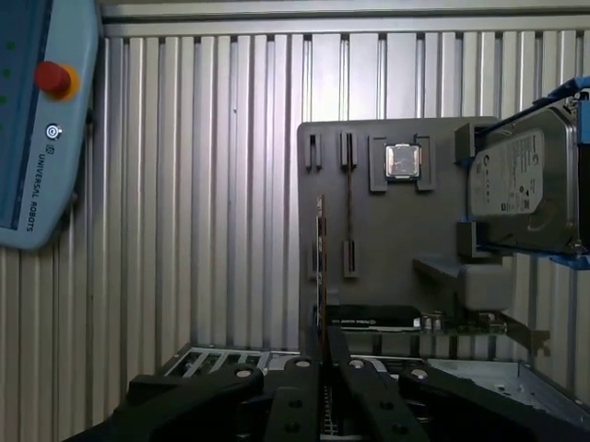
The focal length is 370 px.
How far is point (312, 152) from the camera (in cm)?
37.0
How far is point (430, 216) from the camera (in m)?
0.370
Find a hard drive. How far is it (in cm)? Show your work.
Position in the image: (529, 172)
Edges: (528, 115), (528, 250)
Span in pixels = 250 - 115 = 135 px
Real span ≈ 9.8 cm
Distance from the camera = focal length · real span / span in pixels = 370 · 9.8 / 135 = 26.9 cm
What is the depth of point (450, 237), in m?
0.369
